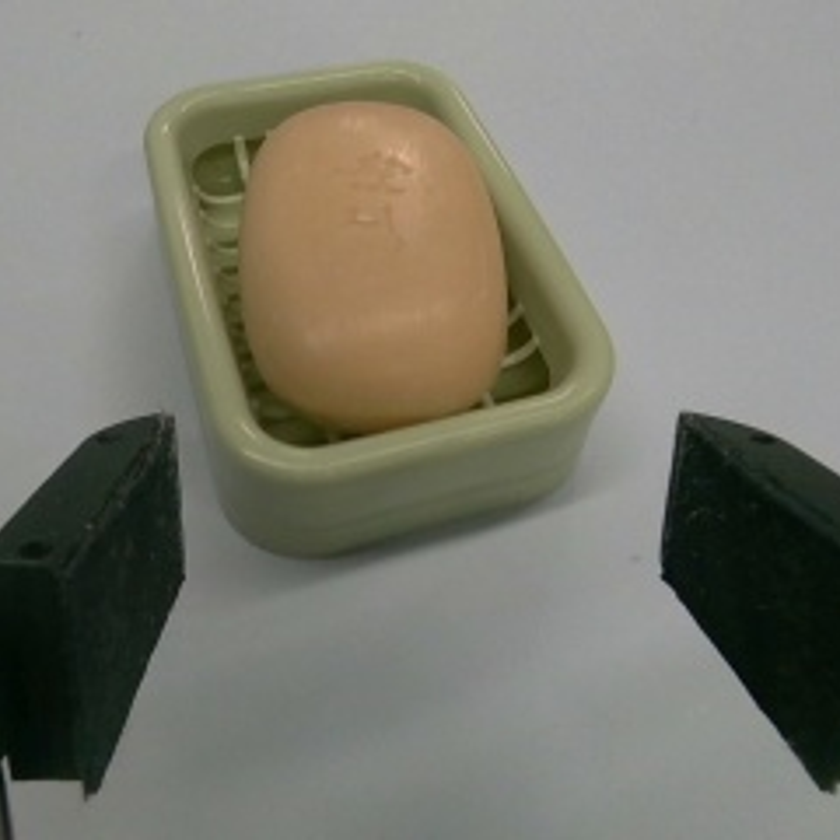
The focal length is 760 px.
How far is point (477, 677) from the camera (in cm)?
15.2
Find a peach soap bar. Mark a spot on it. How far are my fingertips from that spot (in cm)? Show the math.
Where the fingertips would meet: at (408, 470), depth ≈ 11.4 cm
Peach soap bar: at (372, 264), depth ≈ 15.0 cm
Ahead = object depth − fingertip depth = 15.0 − 11.4 = 3.6 cm
Right of the fingertips ≈ -0.4 cm
Down from the fingertips ≈ -3.8 cm
Distance = √(ahead² + right² + down²) = √(3.6² + (-0.4)² + (-3.8)²) = 5.2 cm
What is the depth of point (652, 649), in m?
0.156
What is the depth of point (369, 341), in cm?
14.8
